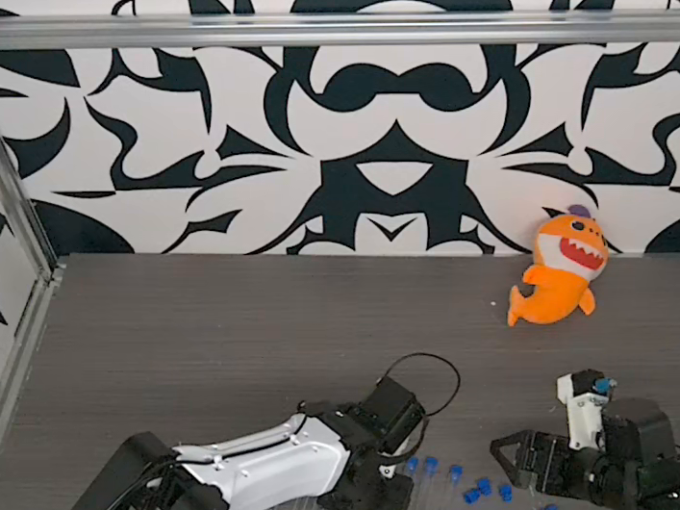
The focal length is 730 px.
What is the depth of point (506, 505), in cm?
95.7
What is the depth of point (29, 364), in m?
1.13
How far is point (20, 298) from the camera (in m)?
1.25
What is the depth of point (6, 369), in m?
1.17
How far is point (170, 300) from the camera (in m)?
1.24
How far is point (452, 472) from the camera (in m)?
0.98
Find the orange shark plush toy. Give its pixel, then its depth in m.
(569, 250), 1.142 m
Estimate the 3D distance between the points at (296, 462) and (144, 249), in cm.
78.6
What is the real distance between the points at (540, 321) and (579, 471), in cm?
38.0
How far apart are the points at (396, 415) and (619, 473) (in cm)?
23.9
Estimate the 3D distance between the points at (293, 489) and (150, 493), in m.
0.12
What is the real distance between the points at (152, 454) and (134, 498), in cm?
4.8
